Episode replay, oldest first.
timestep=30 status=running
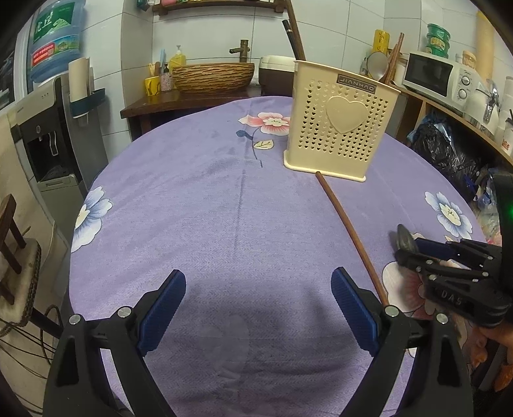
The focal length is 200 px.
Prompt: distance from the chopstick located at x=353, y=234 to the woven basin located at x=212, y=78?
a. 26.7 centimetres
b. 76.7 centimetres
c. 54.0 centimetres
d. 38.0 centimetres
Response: b.

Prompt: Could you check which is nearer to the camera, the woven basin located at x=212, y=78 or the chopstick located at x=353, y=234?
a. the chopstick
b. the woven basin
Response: a.

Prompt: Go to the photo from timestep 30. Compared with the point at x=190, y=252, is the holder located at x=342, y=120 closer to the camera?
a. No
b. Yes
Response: a.

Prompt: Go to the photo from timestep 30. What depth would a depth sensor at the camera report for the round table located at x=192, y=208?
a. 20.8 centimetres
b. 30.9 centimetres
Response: a.

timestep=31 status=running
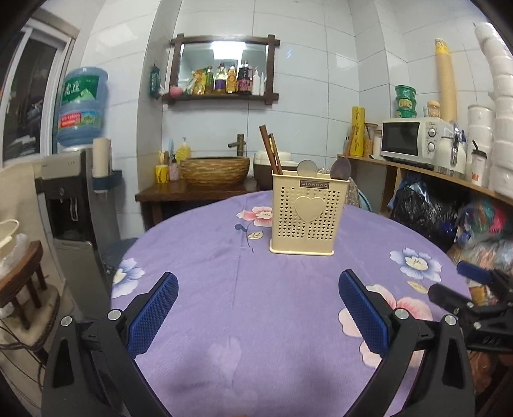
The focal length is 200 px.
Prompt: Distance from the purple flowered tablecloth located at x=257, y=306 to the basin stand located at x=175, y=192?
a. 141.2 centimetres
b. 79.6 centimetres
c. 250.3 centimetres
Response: b.

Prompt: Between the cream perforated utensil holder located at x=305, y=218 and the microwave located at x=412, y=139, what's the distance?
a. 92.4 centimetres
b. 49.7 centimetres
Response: a.

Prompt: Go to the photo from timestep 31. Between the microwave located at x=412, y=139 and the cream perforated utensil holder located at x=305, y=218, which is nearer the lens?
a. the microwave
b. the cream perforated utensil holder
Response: b.

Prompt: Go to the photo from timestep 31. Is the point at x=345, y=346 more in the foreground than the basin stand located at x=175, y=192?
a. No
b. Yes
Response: b.

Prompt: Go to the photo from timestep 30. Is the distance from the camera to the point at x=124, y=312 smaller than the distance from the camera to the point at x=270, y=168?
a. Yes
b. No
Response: a.

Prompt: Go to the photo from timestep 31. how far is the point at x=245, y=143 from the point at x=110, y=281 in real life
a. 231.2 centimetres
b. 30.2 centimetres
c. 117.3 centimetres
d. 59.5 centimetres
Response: c.

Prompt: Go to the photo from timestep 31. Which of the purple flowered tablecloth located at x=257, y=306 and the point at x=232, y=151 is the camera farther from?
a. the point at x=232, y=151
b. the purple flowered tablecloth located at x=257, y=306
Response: a.

